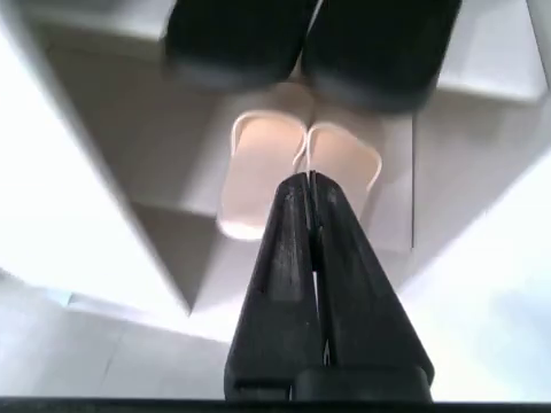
- If you measured straight from pixel <114, 316> to pixel <457, 369> with a ruler, what would you get, in cm?
- About 68.5 centimetres.
- If you measured straight from pixel <54, 303> to pixel <235, 281> with a ruler, what would you get, in cm?
- About 41.1 centimetres.
- If you measured straight from pixel <451, 365> to pixel <101, 324> with a ruler, what would you get, in cm?
- About 69.6 centimetres.
- Roughly how much farther back than pixel <235, 281> is pixel <54, 303>, in cm?
- About 12.7 centimetres.
- How far does pixel <451, 365> lie from the point of view of this shot, in cm?
- About 70.9 centimetres.
